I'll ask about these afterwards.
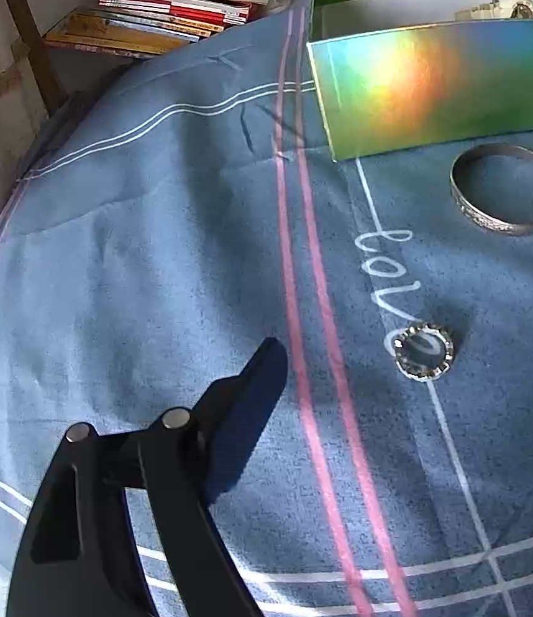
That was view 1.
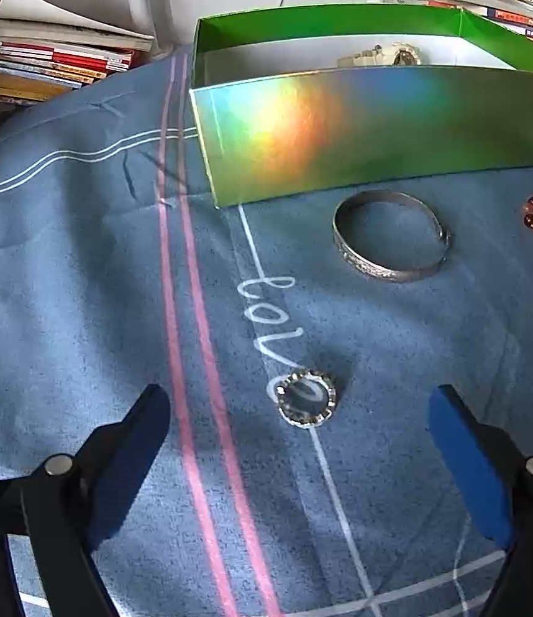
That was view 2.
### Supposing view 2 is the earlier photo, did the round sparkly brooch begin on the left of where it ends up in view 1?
yes

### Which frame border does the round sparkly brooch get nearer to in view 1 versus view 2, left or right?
right

